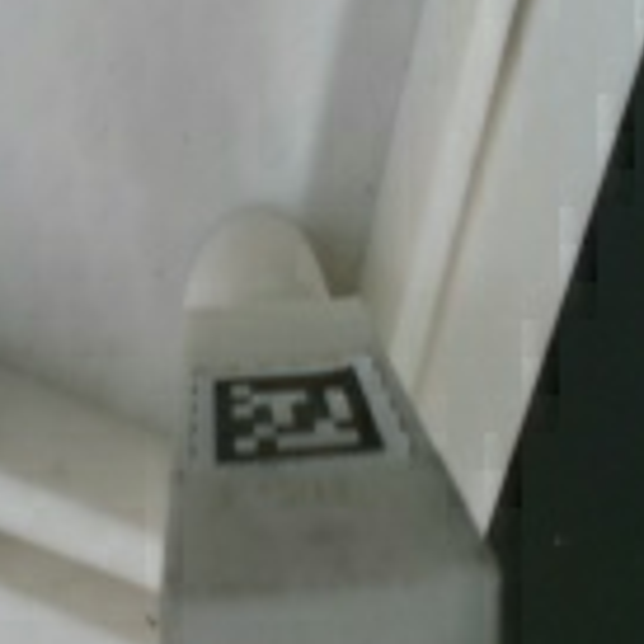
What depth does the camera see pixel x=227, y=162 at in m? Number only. 0.15
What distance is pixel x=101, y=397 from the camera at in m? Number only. 0.16
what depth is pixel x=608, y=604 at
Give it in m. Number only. 0.20
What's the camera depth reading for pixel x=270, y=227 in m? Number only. 0.15
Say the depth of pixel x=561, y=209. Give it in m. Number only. 0.14
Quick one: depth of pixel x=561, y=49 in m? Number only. 0.13
